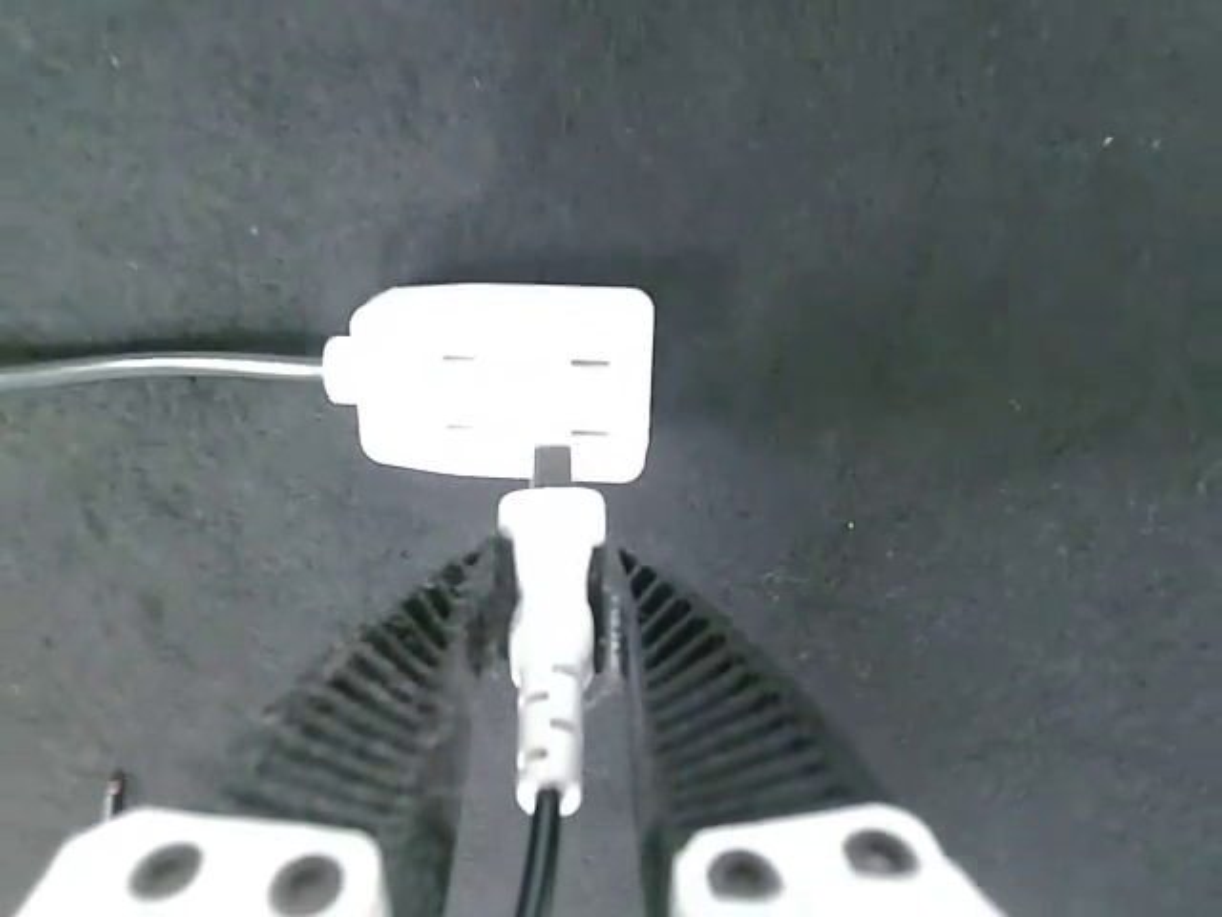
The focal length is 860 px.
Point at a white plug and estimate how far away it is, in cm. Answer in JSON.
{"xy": [556, 612], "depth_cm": 12.3}
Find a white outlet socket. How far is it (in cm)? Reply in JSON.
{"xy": [501, 375], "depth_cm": 14.5}
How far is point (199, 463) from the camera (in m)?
0.167
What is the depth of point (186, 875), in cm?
7.4
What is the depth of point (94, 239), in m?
0.149
